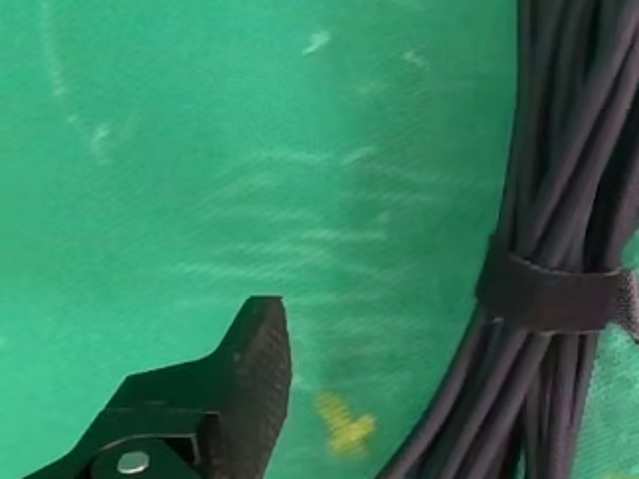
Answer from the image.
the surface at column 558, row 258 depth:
13.6 centimetres
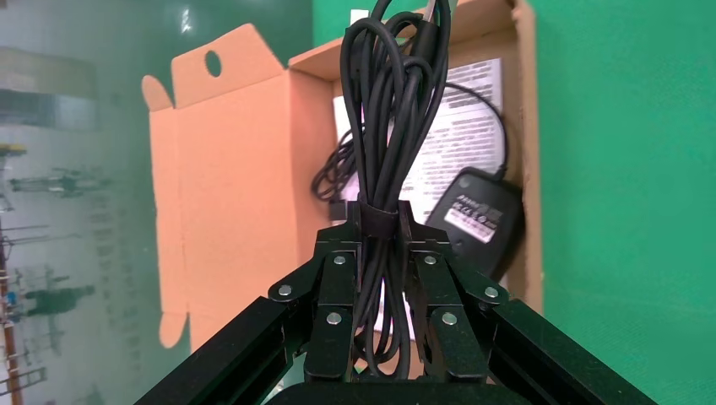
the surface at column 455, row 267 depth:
12.1 centimetres
